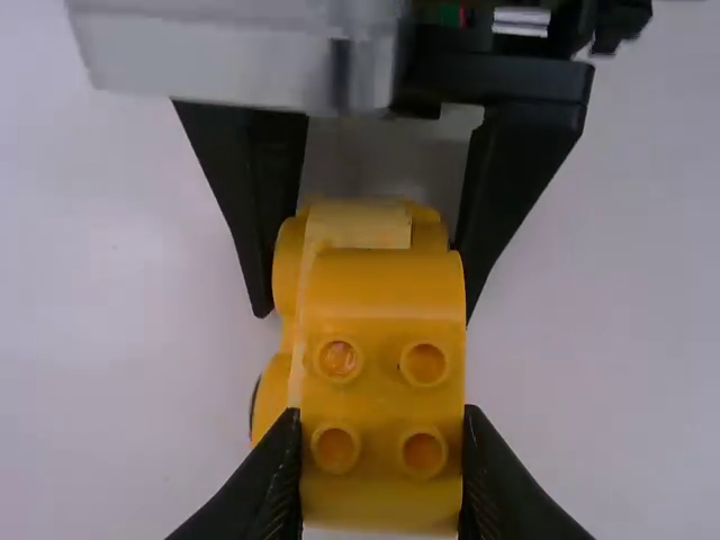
Question: I want to know how far the rounded yellow block at (x=383, y=293) is from the camera.
(1) 4.7 centimetres
(2) 8.6 centimetres
(3) 15.9 centimetres
Answer: (2) 8.6 centimetres

Question: Could you work out the distance between the spot at (x=483, y=521) and the rounded yellow block at (x=383, y=293)?
(1) 4.2 centimetres
(2) 2.4 centimetres
Answer: (1) 4.2 centimetres

Question: Quick one: depth of the spot at (x=356, y=308)?
(1) 4.8 centimetres
(2) 15.1 centimetres
(3) 8.5 centimetres
(4) 2.7 centimetres
Answer: (3) 8.5 centimetres

Question: In this picture, how far from the camera is the spot at (x=702, y=196)?
(1) 16.5 centimetres
(2) 27.3 centimetres
(3) 74.7 centimetres
(4) 45.1 centimetres
Answer: (1) 16.5 centimetres

Question: Please tell me whether the spot at (x=91, y=158) or the spot at (x=483, y=521) is farther from the camera.
(1) the spot at (x=91, y=158)
(2) the spot at (x=483, y=521)
Answer: (1) the spot at (x=91, y=158)

Question: What's the camera's distance to the spot at (x=421, y=488)?
(1) 8.1 centimetres
(2) 4.3 centimetres
Answer: (1) 8.1 centimetres

Question: Compute the depth of the spot at (x=423, y=321) in camera coordinates.
(1) 36.7 centimetres
(2) 8.4 centimetres
(3) 4.0 centimetres
(4) 17.5 centimetres
Answer: (2) 8.4 centimetres

Question: Could you estimate how far the spot at (x=440, y=423) is from the camera?
(1) 8.1 centimetres
(2) 5.1 centimetres
(3) 12.8 centimetres
(4) 20.2 centimetres
Answer: (1) 8.1 centimetres

